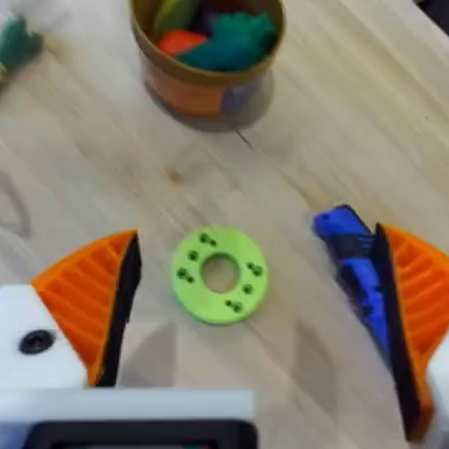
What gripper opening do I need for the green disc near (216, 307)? Edge to edge, the green disc near (216, 307) spans 89 millimeters.
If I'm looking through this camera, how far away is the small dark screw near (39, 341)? The small dark screw near (39, 341) appears at a camera distance of 120 millimeters.
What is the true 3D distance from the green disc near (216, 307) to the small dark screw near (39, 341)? The direct distance between the green disc near (216, 307) and the small dark screw near (39, 341) works out to 290 millimeters.
